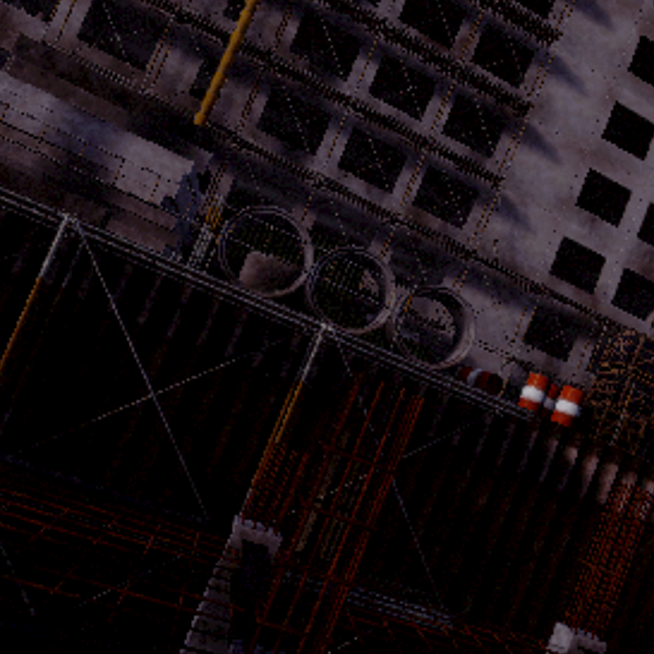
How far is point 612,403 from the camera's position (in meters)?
16.0

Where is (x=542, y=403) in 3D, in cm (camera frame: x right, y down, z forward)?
(467, 164, 1595)

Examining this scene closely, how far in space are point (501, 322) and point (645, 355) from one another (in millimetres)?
23389

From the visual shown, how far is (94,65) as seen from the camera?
120ft

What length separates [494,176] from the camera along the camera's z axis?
38.1m

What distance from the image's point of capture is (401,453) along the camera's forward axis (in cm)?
518

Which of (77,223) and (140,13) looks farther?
(140,13)

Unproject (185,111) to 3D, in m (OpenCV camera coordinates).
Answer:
(-5.59, -9.12, 36.86)

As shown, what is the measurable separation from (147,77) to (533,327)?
1001 inches

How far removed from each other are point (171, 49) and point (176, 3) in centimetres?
220

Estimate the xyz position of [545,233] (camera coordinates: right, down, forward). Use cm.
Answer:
(1168, -498, 4006)

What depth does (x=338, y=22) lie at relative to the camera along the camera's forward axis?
39.6m

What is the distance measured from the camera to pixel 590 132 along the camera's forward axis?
133 ft

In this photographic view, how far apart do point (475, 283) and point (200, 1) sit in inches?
704

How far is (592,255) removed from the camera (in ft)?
139

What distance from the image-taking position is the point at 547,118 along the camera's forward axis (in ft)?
133

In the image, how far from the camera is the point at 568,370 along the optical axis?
130 feet

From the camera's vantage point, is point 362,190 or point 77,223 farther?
point 362,190

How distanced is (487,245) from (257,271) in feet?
79.0

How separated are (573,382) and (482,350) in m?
5.45
